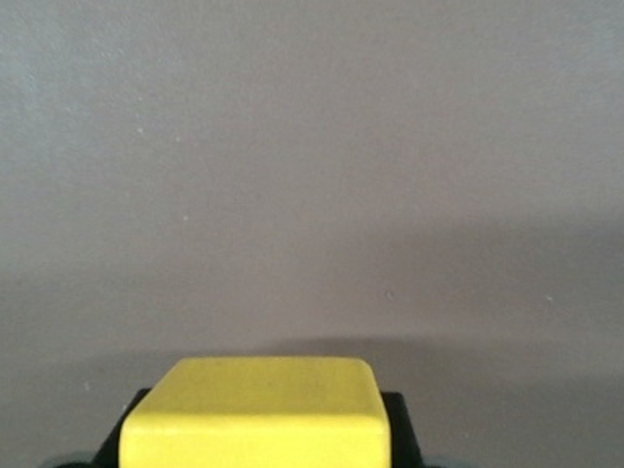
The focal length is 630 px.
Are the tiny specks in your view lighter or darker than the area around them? Lighter
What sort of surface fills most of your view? It is a smooth, plain grey-brown surface.
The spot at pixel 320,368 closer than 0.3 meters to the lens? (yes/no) Yes
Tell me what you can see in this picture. A yellow block-like object with rounded edges and black parts on either side of it is at the bottom, in front of a mostly bare grey-brown surface.
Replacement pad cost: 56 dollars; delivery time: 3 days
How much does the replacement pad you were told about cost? 56 dollars
